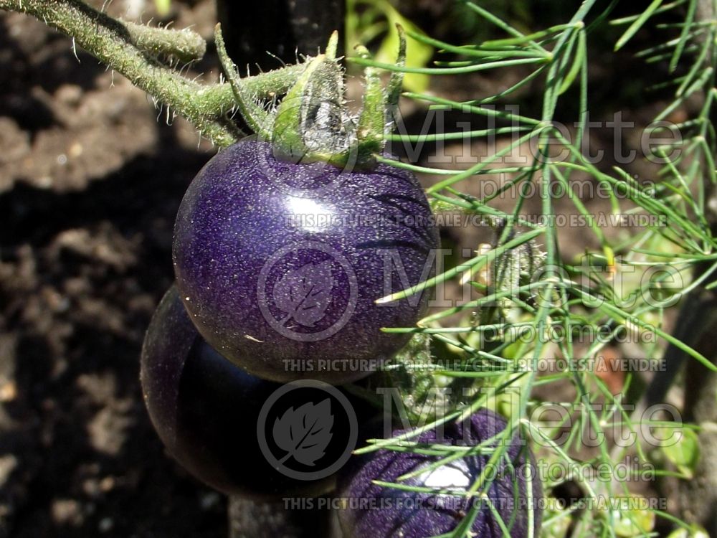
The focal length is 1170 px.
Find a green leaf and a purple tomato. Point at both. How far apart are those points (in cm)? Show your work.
Green leaf: pixel (682, 450), depth ≈ 28.8 cm
Purple tomato: pixel (302, 261), depth ≈ 17.4 cm
Gap across the image ≈ 10.0 cm
Depth gap = 28.8 - 17.4 = 11.4 cm
Distance = sqrt(gap across the image^2 + depth gap^2) = sqrt(10.0^2 + 11.4^2) = 15.2 cm
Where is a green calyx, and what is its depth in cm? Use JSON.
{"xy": [322, 110], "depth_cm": 17.8}
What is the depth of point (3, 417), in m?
0.366
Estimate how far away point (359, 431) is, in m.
0.202
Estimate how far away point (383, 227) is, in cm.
17.8
